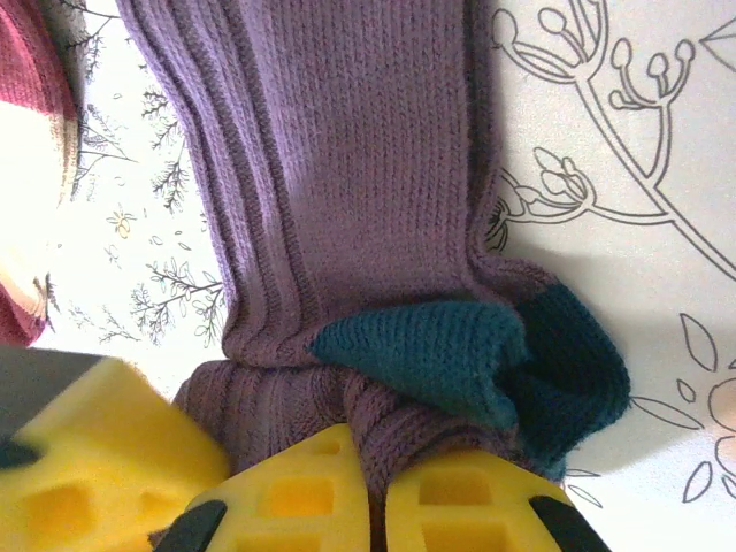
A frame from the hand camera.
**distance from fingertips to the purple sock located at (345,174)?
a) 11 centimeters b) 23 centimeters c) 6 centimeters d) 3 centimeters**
c

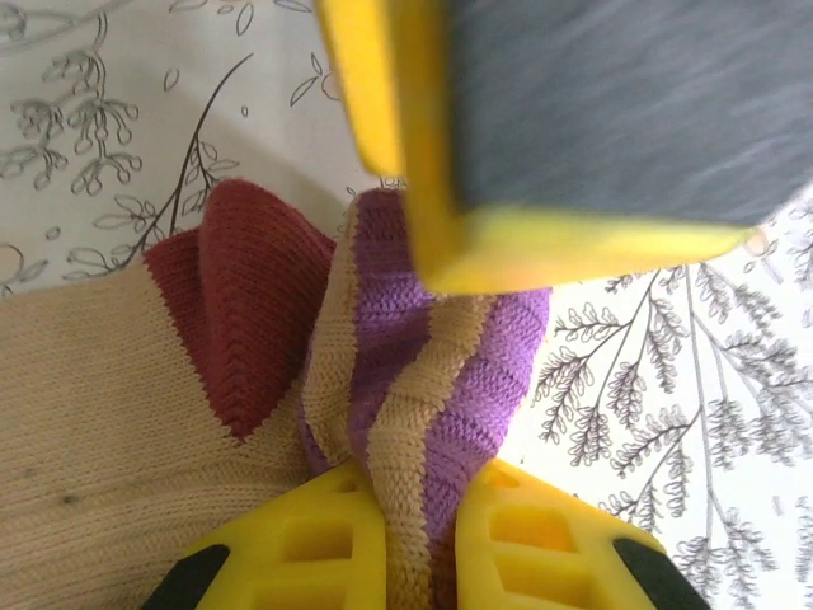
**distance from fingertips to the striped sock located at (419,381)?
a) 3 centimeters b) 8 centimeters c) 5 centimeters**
a

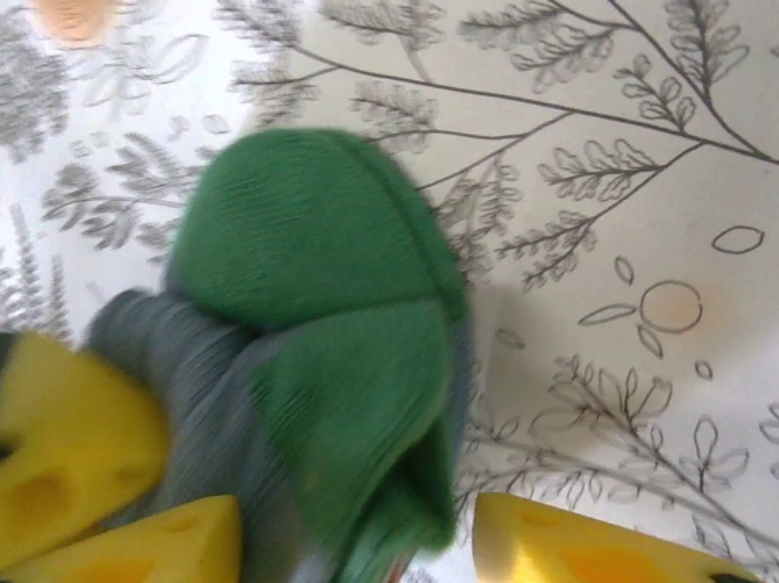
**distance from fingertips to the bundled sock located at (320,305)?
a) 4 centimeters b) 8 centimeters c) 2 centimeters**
a

